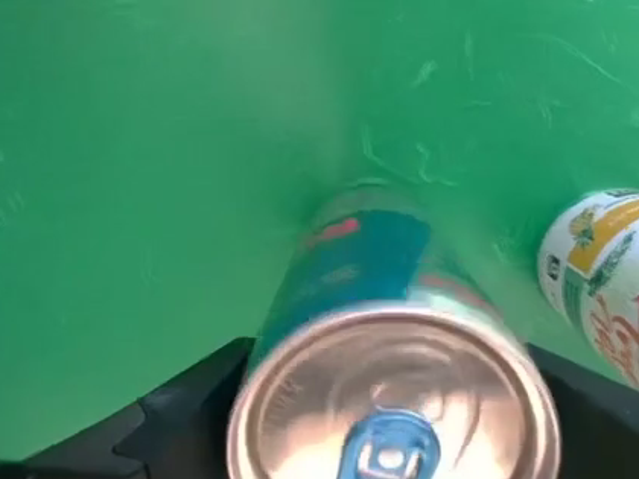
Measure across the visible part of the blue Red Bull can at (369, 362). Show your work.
Actual size ≈ 4.3 cm
Opposite edges: (251, 362), (531, 362)
Size in the image = 531 - 251 = 280 px
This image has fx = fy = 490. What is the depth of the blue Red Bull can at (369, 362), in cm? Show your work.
Depth = focal length · actual size / size in the image = 490 · 4.3 / 280 = 7.5 cm
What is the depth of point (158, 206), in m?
0.20
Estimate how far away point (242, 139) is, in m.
0.19
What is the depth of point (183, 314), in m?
0.21
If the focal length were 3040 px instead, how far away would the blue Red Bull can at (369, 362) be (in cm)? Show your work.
Depth = focal length · actual size / size in the image = 3040 · 4.3 / 280 = 46.7 cm
